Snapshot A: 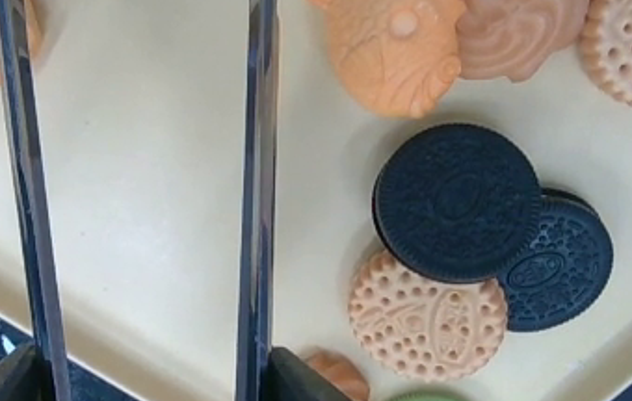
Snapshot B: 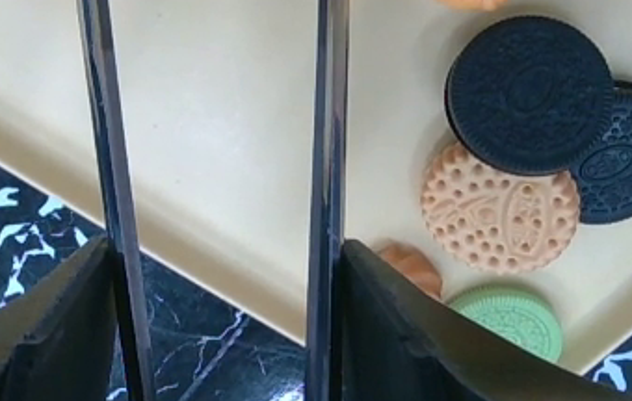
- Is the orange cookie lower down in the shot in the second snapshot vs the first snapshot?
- no
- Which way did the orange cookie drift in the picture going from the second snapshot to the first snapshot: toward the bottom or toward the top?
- toward the bottom
